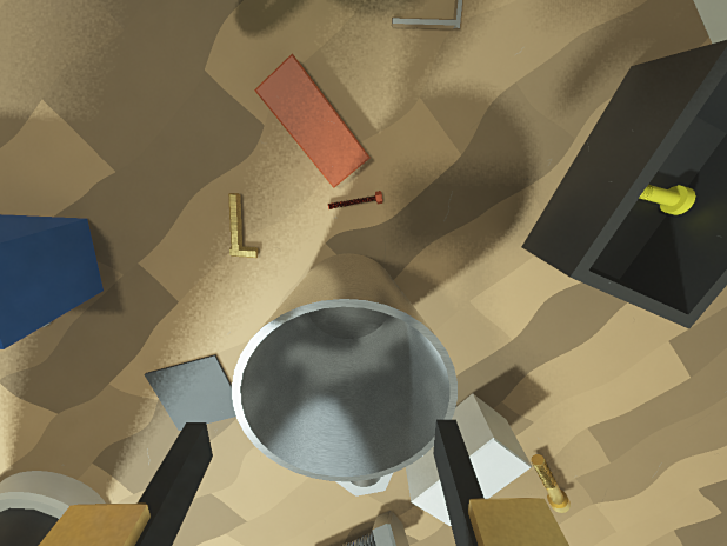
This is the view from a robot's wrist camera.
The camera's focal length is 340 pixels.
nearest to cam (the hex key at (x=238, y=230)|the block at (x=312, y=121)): The block.
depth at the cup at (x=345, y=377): 7.7in.
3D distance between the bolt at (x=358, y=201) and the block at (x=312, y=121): 1.9in.
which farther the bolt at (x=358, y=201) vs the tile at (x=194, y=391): The tile.
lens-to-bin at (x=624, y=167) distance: 6.2in.
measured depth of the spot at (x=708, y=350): 9.5in.
